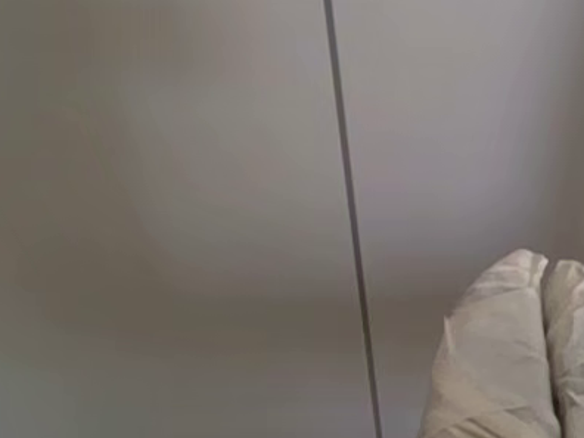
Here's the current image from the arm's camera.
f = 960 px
| depth reading for the spot at pixel x=92, y=199 | 68 cm |
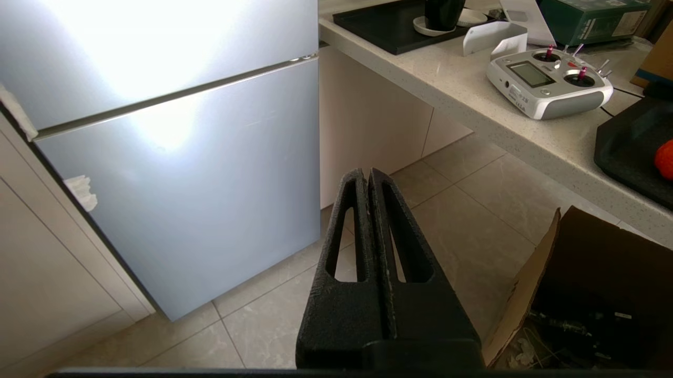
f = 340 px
| depth reading for the spot at pixel x=271, y=95 | 84 cm |
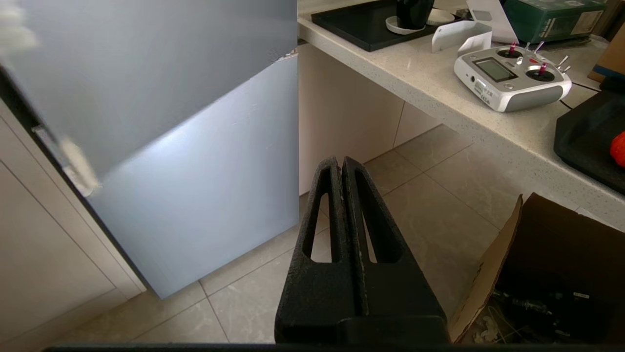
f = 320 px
| depth reading for the open cardboard box at x=537, y=274 | 120 cm |
